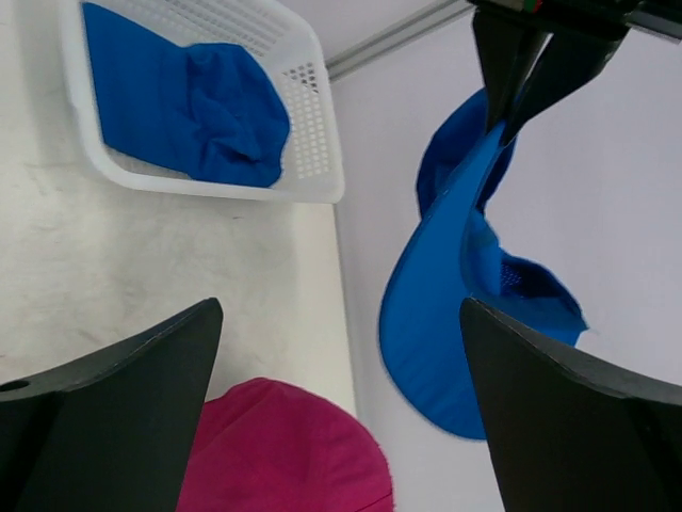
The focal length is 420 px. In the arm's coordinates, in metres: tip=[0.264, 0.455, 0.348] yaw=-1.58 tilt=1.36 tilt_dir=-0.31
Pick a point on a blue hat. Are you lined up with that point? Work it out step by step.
Blue hat: at (197, 111)
Spot straight below the gripper: (7, 359)
Error right in the picture: about 0.104 m
Error up in the picture: about 0.279 m
Picture right, in the arm's axes = (cos(yaw), sin(yaw)) = (cos(-1.58), sin(-1.58)) = (-0.009, -1.000)
Picture up, in the arm's axes = (-sin(yaw), cos(yaw)) = (1.000, -0.009)
Move = error right * picture right + error up * picture up = 0.104 * (-0.009, -1.000) + 0.279 * (1.000, -0.009) = (0.278, -0.107) m
New position = tip + move = (0.264, 0.455) + (0.278, -0.107) = (0.542, 0.348) m
Distance to move = sqrt(0.278^2 + (-0.107)^2) = 0.298 m
Lined up (within 0.02 m)? 0.298 >= 0.02, so no
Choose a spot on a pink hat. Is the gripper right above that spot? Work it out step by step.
Pink hat: at (275, 448)
Spot straight below the gripper: (7, 359)
Error right in the picture: about 0.116 m
Error up in the picture: about -0.065 m
Picture right, in the arm's axes = (cos(yaw), sin(yaw)) = (cos(-1.58), sin(-1.58)) = (-0.009, -1.000)
Picture up, in the arm's axes = (-sin(yaw), cos(yaw)) = (1.000, -0.009)
Move = error right * picture right + error up * picture up = 0.116 * (-0.009, -1.000) + (-0.065) * (1.000, -0.009) = (-0.066, -0.115) m
New position = tip + move = (0.264, 0.455) + (-0.066, -0.115) = (0.198, 0.340) m
Distance to move = sqrt((-0.066)^2 + (-0.115)^2) = 0.133 m
Lined up (within 0.02 m)? 0.133 >= 0.02, so no
